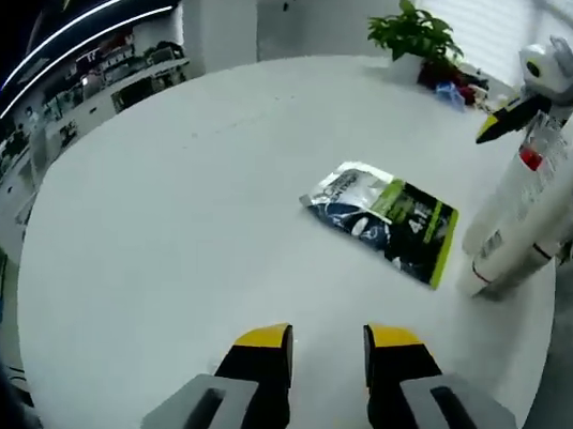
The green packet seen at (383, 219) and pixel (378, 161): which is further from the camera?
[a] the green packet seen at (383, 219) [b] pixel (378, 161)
[b] pixel (378, 161)
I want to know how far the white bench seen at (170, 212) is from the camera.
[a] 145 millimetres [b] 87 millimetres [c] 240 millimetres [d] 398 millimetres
[c] 240 millimetres
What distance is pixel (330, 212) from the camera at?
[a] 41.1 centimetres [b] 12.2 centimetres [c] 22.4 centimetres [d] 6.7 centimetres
[c] 22.4 centimetres
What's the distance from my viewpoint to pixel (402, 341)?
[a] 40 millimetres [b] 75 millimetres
[b] 75 millimetres
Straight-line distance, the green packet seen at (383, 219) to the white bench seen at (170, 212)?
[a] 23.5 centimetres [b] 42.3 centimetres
[a] 23.5 centimetres
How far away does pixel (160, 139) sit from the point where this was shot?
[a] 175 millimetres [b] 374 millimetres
[b] 374 millimetres
